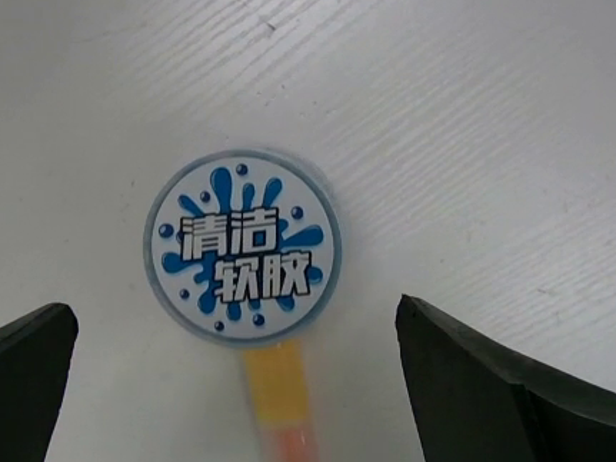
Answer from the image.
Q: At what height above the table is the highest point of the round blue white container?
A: Its top is 7.0 centimeters up.
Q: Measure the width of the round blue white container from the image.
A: About 6.2 centimeters across.
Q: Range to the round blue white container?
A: I'd estimate 17.7 centimeters.
